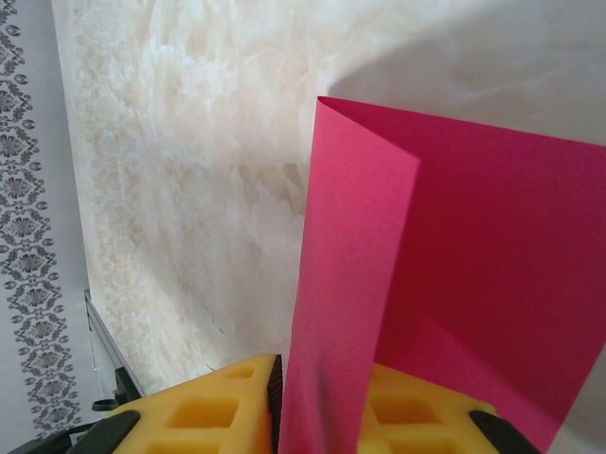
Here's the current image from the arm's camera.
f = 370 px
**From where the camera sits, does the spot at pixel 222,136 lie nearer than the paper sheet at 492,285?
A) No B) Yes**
A

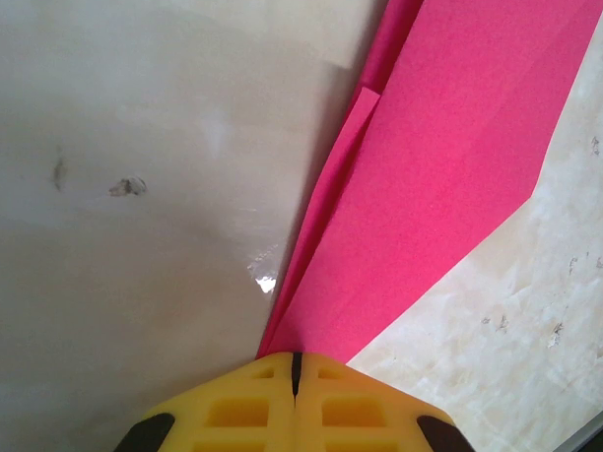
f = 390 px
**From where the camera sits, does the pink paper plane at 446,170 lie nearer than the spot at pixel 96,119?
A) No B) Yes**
A

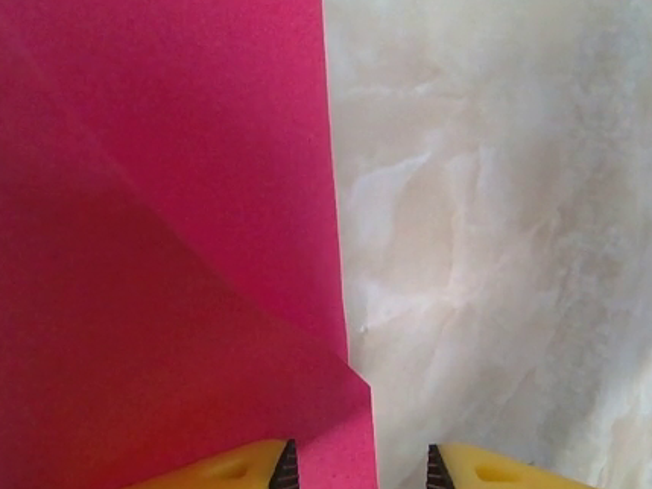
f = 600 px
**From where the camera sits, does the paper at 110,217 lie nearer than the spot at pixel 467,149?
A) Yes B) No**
A

